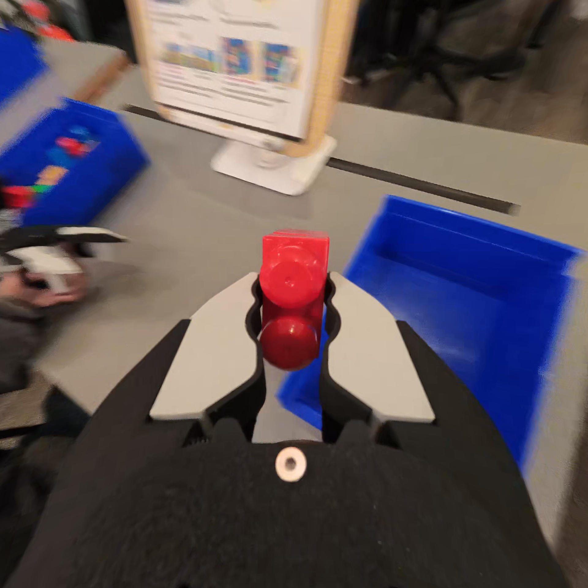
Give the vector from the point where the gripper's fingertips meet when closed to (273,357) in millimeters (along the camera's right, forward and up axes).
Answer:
(-8, -35, -37)

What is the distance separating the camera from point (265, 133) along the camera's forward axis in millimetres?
356

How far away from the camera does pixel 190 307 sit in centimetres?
42.3

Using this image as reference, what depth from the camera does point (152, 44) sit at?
14.72 inches

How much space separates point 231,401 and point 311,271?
0.06 m

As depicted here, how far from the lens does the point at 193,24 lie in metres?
0.33

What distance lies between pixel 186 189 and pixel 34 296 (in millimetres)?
323

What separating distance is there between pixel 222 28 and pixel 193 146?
30.0cm

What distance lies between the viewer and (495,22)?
1631 millimetres

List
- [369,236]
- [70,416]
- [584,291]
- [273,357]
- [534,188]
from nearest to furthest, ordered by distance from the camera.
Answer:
[273,357] → [369,236] → [584,291] → [534,188] → [70,416]

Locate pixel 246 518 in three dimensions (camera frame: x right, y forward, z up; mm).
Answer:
(-8, 42, -39)

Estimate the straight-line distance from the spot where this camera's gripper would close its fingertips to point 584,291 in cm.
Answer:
44.0

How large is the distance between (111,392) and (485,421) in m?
0.10

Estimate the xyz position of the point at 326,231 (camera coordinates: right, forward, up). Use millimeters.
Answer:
(58, 435, 111)

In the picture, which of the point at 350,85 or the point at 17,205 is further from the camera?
the point at 350,85

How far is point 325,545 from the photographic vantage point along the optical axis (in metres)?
0.04

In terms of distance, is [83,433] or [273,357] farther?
[273,357]

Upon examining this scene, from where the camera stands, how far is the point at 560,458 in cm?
27.9

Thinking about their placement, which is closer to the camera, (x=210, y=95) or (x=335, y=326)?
(x=335, y=326)

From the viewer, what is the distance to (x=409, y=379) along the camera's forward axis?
71 millimetres

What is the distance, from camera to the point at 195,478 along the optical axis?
0.05 metres

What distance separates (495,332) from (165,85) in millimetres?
615

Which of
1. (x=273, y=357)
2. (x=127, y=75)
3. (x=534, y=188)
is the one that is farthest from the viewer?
(x=127, y=75)

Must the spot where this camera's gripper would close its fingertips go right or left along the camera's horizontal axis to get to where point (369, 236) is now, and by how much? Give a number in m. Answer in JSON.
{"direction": "right", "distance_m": 0.096}

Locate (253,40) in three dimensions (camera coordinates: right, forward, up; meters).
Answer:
(-0.050, 0.304, 0.312)

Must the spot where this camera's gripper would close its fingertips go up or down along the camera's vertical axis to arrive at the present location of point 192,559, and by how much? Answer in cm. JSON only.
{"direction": "down", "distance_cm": 5.1}

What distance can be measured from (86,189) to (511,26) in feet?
8.56
